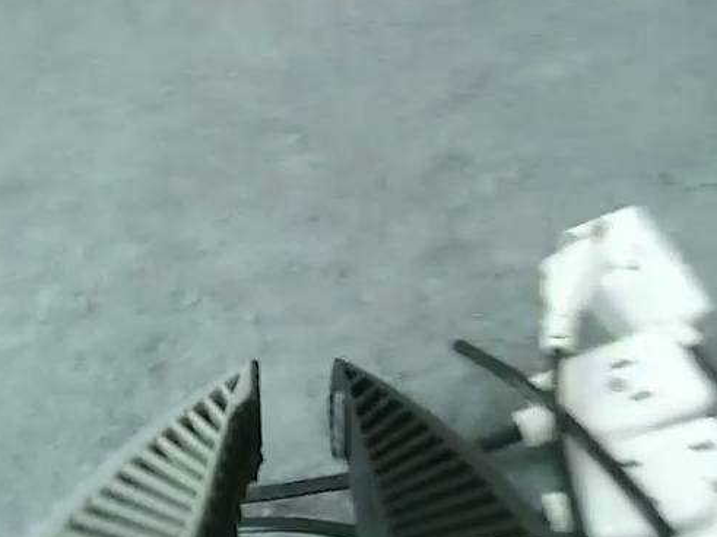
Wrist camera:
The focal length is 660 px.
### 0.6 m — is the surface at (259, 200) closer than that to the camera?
yes

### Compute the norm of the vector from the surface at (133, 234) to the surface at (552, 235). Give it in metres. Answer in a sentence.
The vector from the surface at (133, 234) to the surface at (552, 235) has a length of 0.165 m.

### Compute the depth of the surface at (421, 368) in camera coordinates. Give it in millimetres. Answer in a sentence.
From where the picture was taken, the surface at (421, 368) is about 230 mm away.

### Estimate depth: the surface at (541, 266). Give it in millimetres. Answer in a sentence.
Looking through the camera, the surface at (541, 266) is about 251 mm away.

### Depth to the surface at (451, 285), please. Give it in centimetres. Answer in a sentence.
The distance from the camera to the surface at (451, 285) is 24.6 cm.

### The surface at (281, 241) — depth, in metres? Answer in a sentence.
Measured from the camera, the surface at (281, 241) is 0.260 m away.

